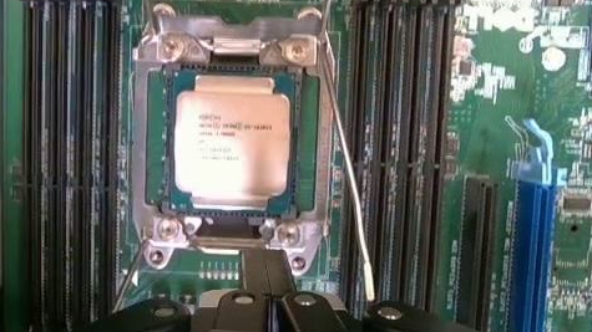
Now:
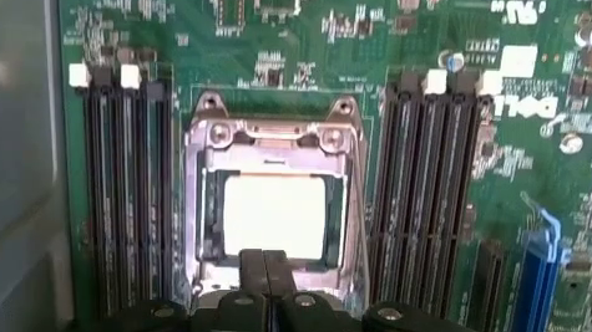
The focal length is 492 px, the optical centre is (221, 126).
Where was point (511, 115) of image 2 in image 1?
[487, 28]
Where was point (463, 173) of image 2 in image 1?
[440, 91]
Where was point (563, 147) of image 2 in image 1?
[546, 63]
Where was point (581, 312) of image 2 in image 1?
[586, 262]
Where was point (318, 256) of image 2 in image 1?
[282, 190]
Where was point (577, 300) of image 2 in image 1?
[580, 246]
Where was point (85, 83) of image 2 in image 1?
out of view
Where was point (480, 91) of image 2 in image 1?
out of view
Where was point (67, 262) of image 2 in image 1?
out of view
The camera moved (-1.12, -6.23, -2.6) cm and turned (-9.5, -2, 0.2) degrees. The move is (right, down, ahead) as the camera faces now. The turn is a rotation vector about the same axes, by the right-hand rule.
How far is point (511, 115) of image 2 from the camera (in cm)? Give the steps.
In image 1: (487, 28)
Lens distortion: small
Corrected for the turn = (487, 28) rotated by (9.5, 2, -0.2) degrees = (523, -65)
Disparity in y = -65 - 115 = -180 px
Pixels from centre = -65 - 126 = -191 px
Depth = (focal length * move down - pixels from centre * move ahead) / disparity = (492 * (-6.23) - (-191) * (-2.6)) / (-180) = (-3065.16 - 496.6) / (-180) = -3561.76 / (-180) = 19.8 cm
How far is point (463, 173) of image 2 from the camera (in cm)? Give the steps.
In image 1: (440, 91)
Lens distortion: small
Corrected for the turn = (440, 91) rotated by (9.5, 2, -0.2) degrees = (467, 5)
Disparity in y = 5 - 173 = -168 px
Pixels from centre = 5 - 126 = -121 px
Depth = (focal length * move down - pixels from centre * move ahead) / disparity = (492 * (-6.23) - (-121) * (-2.6)) / (-168) = (-3065.16 - 314.6) / (-168) = -3379.76 / (-168) = 20.1 cm
